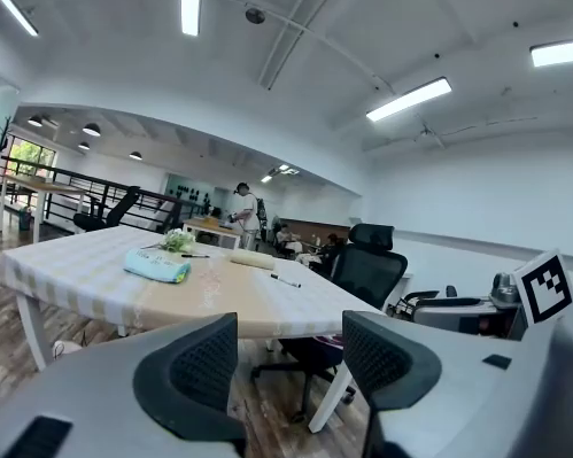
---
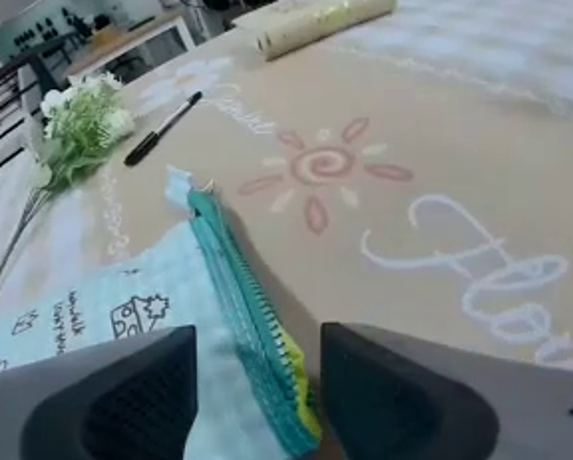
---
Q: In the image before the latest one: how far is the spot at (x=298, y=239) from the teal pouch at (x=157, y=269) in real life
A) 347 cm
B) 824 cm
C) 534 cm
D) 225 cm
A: C) 534 cm
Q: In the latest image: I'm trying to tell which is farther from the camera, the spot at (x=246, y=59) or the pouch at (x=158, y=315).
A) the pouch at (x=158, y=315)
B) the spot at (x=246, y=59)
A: B) the spot at (x=246, y=59)
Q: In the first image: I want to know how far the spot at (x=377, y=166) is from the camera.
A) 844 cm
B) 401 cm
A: B) 401 cm
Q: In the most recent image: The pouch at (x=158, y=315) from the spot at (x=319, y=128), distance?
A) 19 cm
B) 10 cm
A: A) 19 cm
